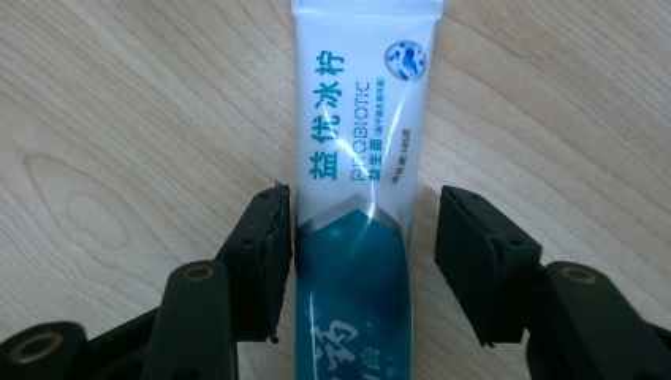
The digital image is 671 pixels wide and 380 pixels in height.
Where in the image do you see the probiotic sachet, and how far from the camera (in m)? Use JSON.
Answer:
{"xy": [361, 197], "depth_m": 0.094}

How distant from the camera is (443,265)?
0.298ft

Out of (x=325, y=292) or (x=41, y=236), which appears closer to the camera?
(x=325, y=292)

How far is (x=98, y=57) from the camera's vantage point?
0.115 m

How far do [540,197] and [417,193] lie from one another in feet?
0.133

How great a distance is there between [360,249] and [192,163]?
0.063 metres

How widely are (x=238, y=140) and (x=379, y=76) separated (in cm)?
5.0

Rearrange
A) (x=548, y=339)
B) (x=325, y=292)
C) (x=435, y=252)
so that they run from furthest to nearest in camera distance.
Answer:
(x=435, y=252)
(x=325, y=292)
(x=548, y=339)

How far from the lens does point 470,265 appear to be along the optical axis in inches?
3.00

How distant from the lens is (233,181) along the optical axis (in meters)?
0.114

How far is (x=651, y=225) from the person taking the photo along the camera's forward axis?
0.112m

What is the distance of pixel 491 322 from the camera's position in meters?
0.069

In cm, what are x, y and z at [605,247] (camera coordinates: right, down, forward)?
(8.9, 1.9, 11.2)

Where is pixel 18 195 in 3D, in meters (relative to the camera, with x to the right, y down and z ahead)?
(-0.107, 0.002, 0.115)

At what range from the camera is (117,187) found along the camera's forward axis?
114mm

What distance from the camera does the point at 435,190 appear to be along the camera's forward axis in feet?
0.370

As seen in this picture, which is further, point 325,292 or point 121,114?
point 121,114

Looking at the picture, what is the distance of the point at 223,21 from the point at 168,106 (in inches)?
1.34
